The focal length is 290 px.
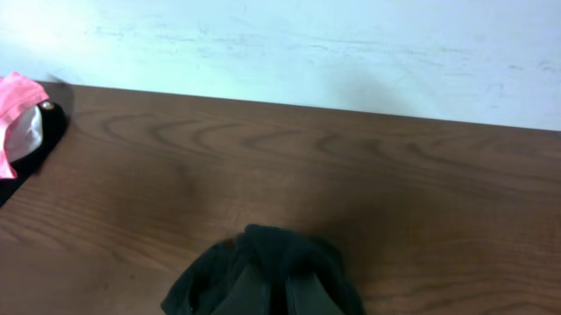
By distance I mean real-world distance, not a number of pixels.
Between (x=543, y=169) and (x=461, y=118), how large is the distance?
0.149m

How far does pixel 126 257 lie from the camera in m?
0.437

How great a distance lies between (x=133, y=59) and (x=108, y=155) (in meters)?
0.197

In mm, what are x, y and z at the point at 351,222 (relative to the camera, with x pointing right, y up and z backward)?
(117, -105, -447)

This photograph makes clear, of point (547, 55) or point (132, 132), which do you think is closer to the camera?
point (547, 55)

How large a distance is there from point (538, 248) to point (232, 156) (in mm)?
495

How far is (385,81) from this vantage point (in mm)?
496

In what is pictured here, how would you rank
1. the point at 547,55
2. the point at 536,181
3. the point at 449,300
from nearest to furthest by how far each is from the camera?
1. the point at 449,300
2. the point at 547,55
3. the point at 536,181

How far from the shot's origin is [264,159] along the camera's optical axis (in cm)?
52.0

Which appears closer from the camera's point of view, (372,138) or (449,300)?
(449,300)

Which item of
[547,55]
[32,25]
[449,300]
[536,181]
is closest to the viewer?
[449,300]

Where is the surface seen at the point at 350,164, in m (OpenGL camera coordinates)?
(0.128, -0.016, -0.504)

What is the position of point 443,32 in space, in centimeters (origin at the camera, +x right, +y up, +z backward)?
(23.9, 17.8, -40.7)

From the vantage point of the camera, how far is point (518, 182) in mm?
467

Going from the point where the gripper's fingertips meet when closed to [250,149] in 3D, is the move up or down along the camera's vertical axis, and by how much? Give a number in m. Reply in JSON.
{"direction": "up", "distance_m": 0.047}

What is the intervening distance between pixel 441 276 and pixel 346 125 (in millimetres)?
293

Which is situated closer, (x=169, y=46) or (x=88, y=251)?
(x=88, y=251)

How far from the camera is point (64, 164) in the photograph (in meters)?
0.539

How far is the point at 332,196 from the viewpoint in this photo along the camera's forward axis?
1.552 feet

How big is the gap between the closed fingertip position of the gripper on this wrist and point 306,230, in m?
0.362

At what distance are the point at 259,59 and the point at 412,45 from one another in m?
0.249

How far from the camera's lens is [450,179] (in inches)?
18.77

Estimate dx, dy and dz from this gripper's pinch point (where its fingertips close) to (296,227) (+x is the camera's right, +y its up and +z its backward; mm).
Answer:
(30, -77, -354)

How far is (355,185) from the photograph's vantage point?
48.2cm

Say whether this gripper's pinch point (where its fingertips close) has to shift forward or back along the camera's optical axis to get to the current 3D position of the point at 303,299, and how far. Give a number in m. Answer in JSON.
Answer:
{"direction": "back", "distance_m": 0.037}

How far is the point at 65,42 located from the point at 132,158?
27.4cm

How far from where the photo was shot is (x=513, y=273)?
39.4 centimetres
